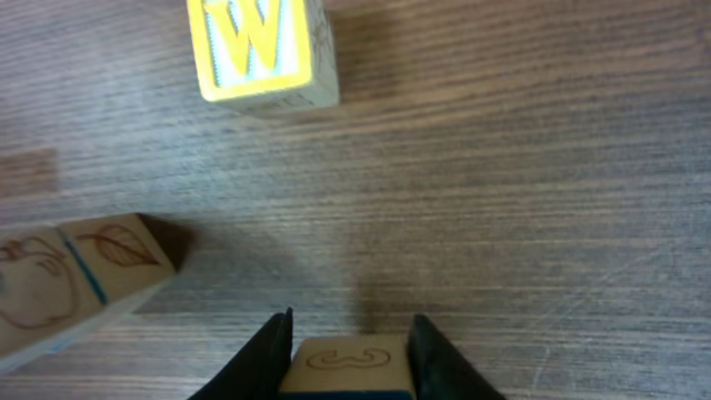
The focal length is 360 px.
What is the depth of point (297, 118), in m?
0.12
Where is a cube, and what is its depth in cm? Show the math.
Location: (353, 368)
Edge pixels: (291, 367), (408, 367)
Size in pixels = 408 - 291 = 117 px
Actual size ≈ 2.7 cm
Distance = focal length * actual size / size in pixels = 360 * 2.7 / 117 = 8.3 cm
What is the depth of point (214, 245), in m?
0.13
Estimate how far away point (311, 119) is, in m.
0.12
